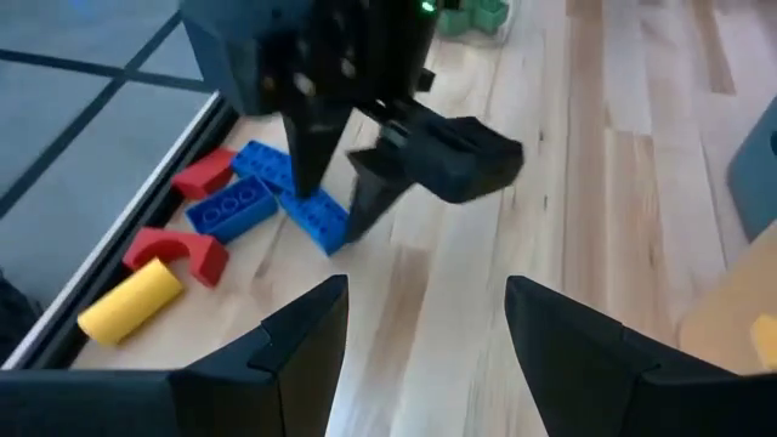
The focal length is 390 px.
Seen from the camera, is the motion right or left when the hand shifts sideways from where the yellow cylinder at (109, 321) is to where the small blue block at (240, 205) is?
Right.
If this photo were rotated a full 360 degrees, would the yellow cylinder at (109, 321) end up to the right or left of the small blue block at (240, 205)?
Left.
From the middle of the image, which direction, right or left, should a sideways sweep go so that it meets the red arch block at (165, 244) on its way to the border?
Left.
When a scanner sweeps this picture from top to bottom, does it reach the small blue block at (240, 205) later than the yellow cylinder at (109, 321)?
No.
